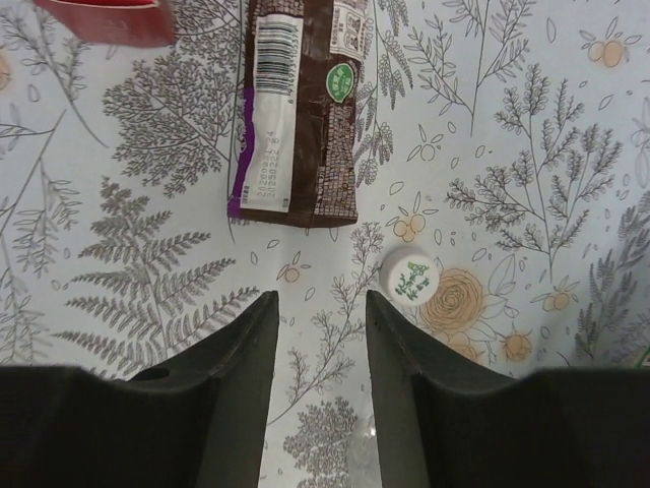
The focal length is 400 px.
Input: What's the depth of the spot at (355, 420) in this frame? Roughly is fine. Answer in a sentence.
Output: The spot at (355, 420) has a depth from the camera of 235mm.
Input: How far back is the brown wrapper located at (300, 112) relative to the red packet located at (112, 15), as seen by the camera? Roughly is fine. Answer in a sentence.
Output: The depth of the brown wrapper located at (300, 112) minus the depth of the red packet located at (112, 15) comes out to 38mm.
Input: Is the spot at (240, 414) located more distant from the camera compared to the whitish-green cap located at (409, 277)?
Output: No.
Input: Find the distance between the spot at (123, 43) and the camera. Roughly is fine. Answer in a sentence.
Output: Relative to the camera, the spot at (123, 43) sits at a depth of 167mm.
Input: Order the spot at (48, 470) and the spot at (147, 361) by distance to the camera: which is closest? Answer in a sentence.
Output: Measured from the camera, the closer of the spot at (48, 470) and the spot at (147, 361) is the spot at (48, 470).
